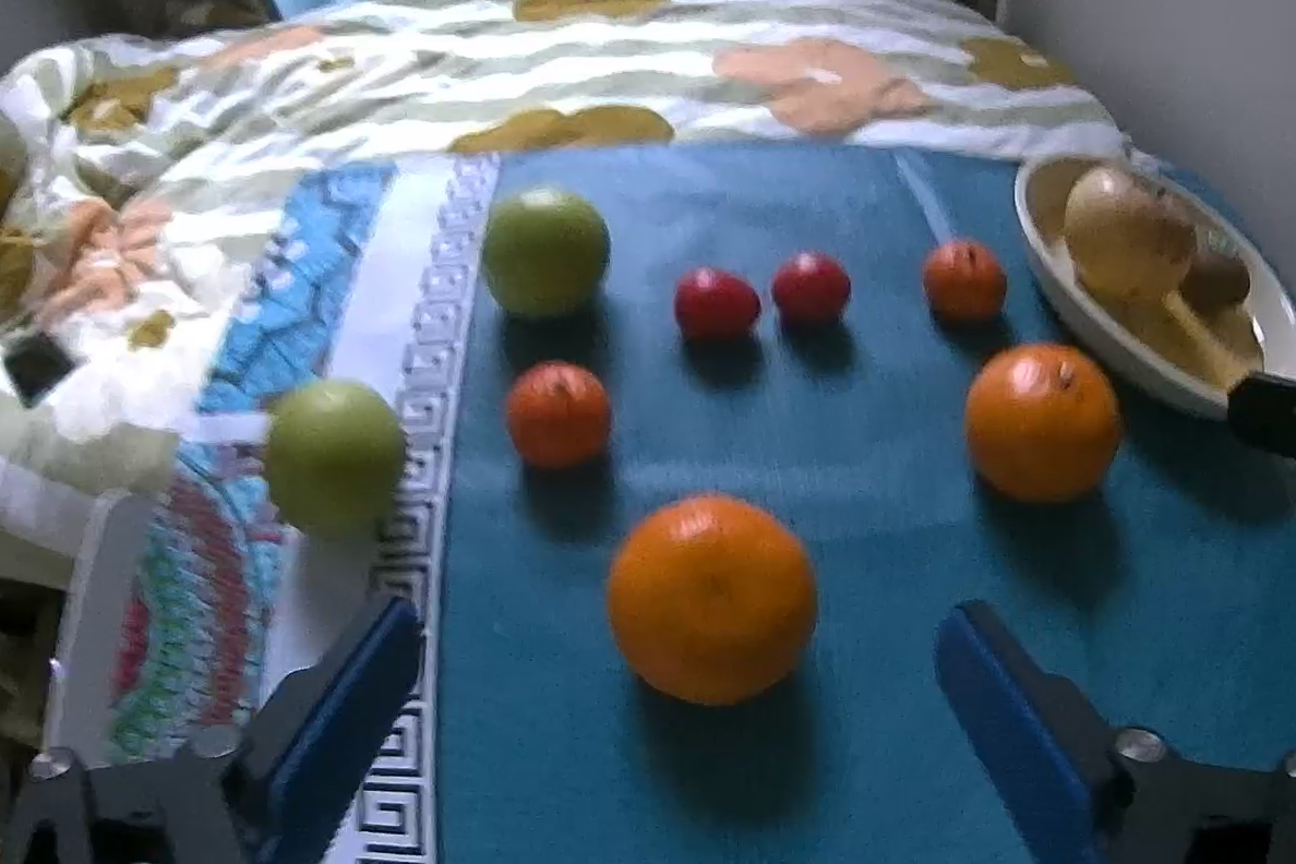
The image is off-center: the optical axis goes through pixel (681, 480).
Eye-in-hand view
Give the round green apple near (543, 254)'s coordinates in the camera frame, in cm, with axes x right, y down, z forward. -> (-5.5, -6.4, 25.1)
